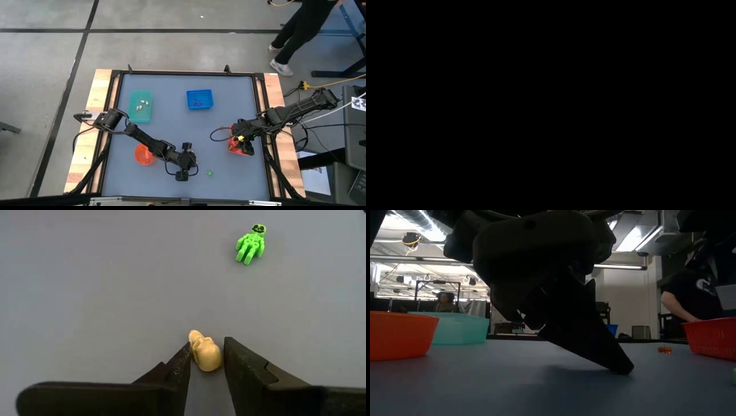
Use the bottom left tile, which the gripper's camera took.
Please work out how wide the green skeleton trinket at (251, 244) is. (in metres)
roughly 0.019 meters

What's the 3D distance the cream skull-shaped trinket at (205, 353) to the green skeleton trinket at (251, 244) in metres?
roughly 0.089 meters

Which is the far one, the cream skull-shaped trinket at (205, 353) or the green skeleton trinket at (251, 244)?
the green skeleton trinket

